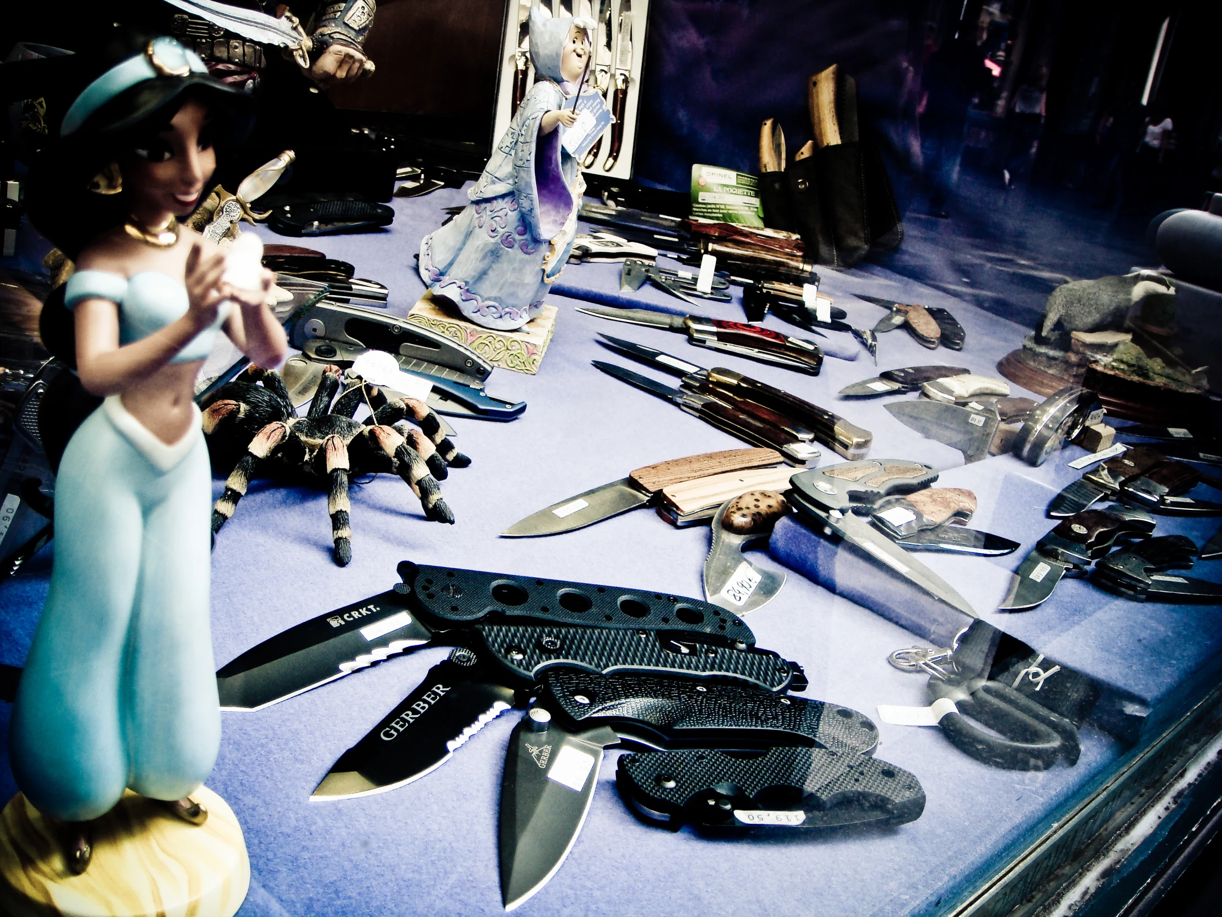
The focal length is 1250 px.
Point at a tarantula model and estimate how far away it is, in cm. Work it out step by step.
Position in the image: (324, 444)
Opposite edges: (204, 427), (468, 463)
Apparent span = √((468 − 204)² + (463 − 427)²) = 266 px
Actual span ≈ 10.8 cm
Depth = focal length × actual span ÷ apparent span = 1250 × 10.8 ÷ 266 = 50.8 cm
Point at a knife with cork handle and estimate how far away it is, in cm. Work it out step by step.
Position in the image: (648, 490)
Opposite edges: (501, 532), (780, 454)
Apparent span = √((780 − 501)² + (532 − 454)²) = 290 px
Actual span ≈ 13.8 cm
Depth = focal length × actual span ÷ apparent span = 1250 × 13.8 ÷ 290 = 59.5 cm
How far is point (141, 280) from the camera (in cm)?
28.8
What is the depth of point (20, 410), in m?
0.319
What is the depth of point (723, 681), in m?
0.451
